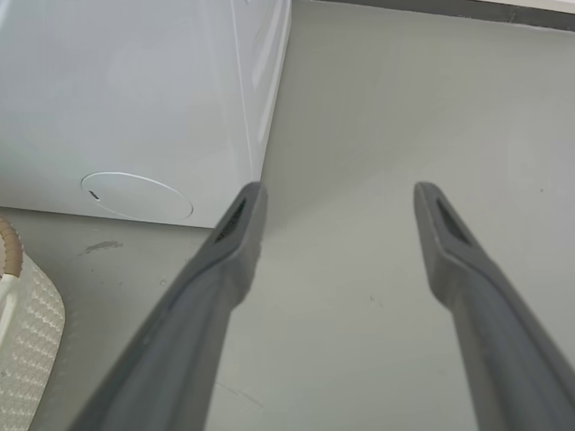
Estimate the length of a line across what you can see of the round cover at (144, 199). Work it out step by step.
Actual span ≈ 11.7 cm
Edges: (81, 187), (193, 209)
Apparent span = sqrt((193 - 81)^2 + (209 - 187)^2) = 114 px
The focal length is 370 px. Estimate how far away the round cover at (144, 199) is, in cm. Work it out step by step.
Depth = focal length * actual span / apparent span = 370 * 11.7 / 114 = 38.0 cm
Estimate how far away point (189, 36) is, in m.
0.23
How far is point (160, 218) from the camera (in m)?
0.45
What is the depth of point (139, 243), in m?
0.47
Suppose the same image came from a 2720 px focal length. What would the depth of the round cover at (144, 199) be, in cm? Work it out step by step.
Depth = focal length * actual span / apparent span = 2720 * 11.7 / 114 = 279.2 cm
